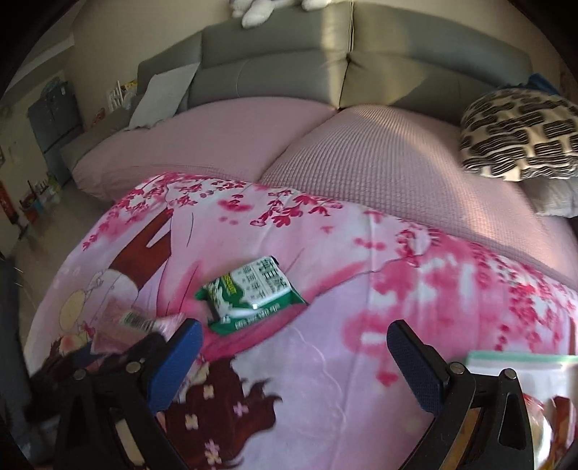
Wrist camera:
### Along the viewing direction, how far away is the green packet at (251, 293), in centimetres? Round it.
17 cm

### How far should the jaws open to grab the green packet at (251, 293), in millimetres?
47 mm

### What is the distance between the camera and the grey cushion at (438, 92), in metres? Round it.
0.44 m

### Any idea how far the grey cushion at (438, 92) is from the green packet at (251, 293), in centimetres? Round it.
78 cm

